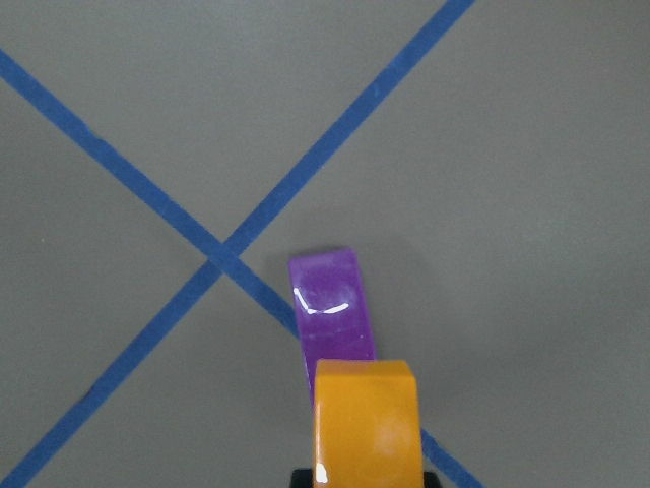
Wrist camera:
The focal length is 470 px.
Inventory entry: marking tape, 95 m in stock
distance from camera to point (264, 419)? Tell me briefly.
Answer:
In camera coordinates, point (264, 419) has a depth of 23.3cm.
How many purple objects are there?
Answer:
One
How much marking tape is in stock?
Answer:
95 m
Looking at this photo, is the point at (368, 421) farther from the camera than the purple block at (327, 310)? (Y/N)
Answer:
N
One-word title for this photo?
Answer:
Blocks
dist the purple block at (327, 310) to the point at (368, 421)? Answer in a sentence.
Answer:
The distance separating the purple block at (327, 310) and the point at (368, 421) is roughly 7.1cm.
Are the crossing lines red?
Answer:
No, they're blue.
